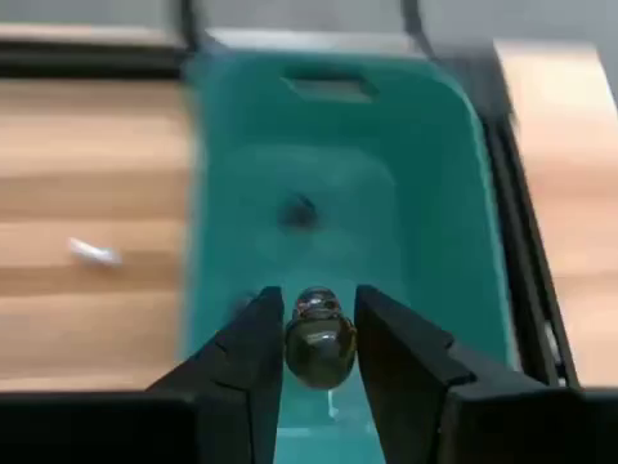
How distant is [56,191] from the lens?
0.804 feet

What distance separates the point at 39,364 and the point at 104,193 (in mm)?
103

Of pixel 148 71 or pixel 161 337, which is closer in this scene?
pixel 161 337

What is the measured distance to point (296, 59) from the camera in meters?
0.223

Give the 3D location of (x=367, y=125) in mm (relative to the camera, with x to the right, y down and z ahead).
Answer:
(36, -66, 260)

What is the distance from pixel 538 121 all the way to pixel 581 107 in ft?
0.145

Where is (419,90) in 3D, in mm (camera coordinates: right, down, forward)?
(60, -78, 233)

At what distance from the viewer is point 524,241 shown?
286mm

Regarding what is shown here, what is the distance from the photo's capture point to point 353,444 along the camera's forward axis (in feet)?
0.772

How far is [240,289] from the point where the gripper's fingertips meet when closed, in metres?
0.143

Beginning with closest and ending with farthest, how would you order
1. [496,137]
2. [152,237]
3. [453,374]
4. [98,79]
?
[453,374] → [152,237] → [98,79] → [496,137]

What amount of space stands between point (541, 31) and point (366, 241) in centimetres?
159.5

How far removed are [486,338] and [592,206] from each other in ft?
0.596

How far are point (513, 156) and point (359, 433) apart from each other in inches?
8.34

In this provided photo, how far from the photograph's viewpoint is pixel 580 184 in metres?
0.315

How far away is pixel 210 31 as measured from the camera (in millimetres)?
260

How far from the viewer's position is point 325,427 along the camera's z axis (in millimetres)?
235

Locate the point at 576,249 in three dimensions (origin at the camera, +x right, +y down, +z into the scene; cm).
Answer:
(18.4, 1.2, 29.7)

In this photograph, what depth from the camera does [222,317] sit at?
23.6 centimetres

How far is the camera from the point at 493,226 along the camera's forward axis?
0.660ft

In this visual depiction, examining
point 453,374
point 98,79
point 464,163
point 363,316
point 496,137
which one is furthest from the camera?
point 496,137

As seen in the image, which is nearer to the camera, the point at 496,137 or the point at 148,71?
the point at 148,71

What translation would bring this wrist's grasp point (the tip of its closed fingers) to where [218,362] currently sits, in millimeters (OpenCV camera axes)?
(-18, 2, -45)

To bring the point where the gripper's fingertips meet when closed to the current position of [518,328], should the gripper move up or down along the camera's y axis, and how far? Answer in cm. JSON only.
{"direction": "down", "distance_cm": 4.2}

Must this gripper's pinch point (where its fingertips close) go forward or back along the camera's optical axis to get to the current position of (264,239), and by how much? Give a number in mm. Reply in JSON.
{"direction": "forward", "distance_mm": 147}

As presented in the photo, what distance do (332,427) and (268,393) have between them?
18.2cm

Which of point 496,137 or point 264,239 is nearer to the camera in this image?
point 264,239
